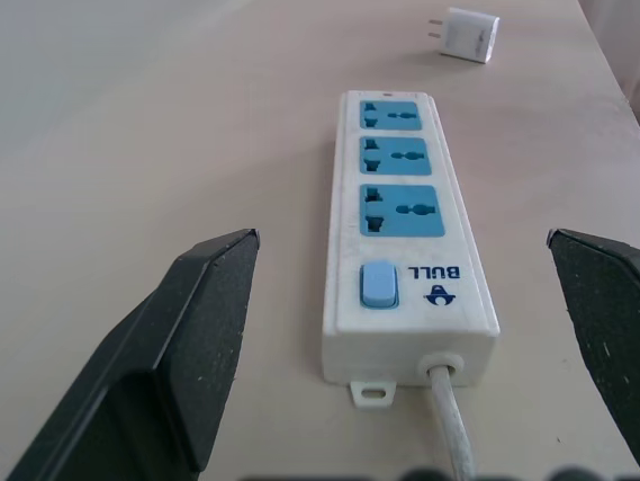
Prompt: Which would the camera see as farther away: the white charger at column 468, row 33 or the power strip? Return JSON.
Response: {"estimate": "white charger"}

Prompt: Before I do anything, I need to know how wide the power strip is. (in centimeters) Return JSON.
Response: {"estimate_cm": 5.5}

